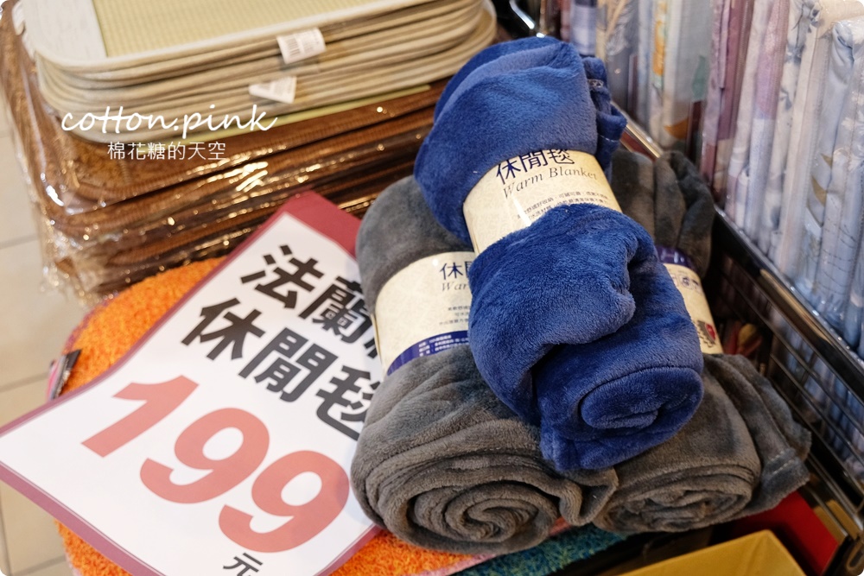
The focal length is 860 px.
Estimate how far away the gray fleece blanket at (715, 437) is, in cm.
76.9
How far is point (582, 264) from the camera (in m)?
0.580
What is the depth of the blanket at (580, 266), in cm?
65.2
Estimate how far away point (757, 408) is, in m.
0.694
